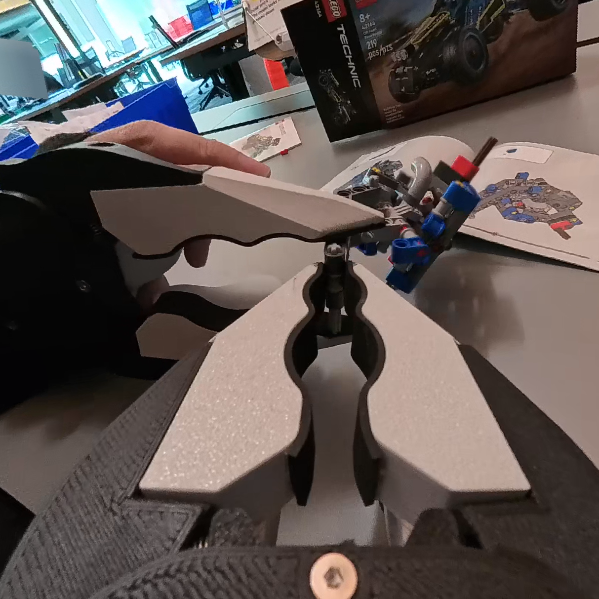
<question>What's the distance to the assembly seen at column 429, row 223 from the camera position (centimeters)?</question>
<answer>About 17.1 cm.</answer>
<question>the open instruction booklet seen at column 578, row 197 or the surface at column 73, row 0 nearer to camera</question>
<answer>The open instruction booklet seen at column 578, row 197, I think.</answer>
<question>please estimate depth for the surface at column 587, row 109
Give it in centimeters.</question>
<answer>31.3 cm or so.</answer>
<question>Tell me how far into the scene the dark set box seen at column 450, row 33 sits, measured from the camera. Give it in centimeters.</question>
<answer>Estimated at 36.8 cm.</answer>
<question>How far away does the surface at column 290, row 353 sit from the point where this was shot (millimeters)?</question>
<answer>I'd say 93 mm.</answer>
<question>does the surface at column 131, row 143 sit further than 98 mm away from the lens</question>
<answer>Yep</answer>
